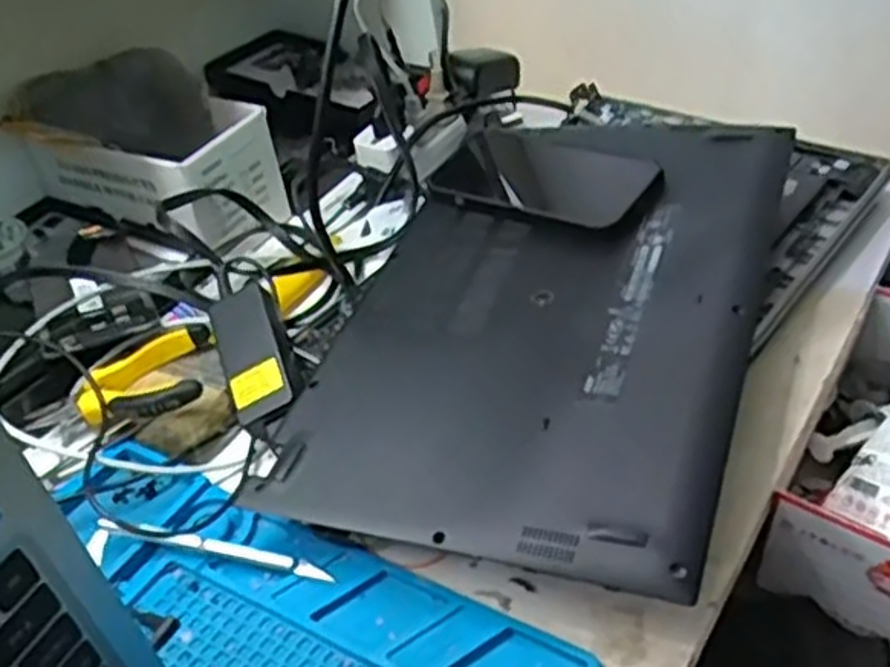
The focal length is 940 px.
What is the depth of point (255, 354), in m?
0.557
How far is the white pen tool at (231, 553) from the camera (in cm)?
48.7
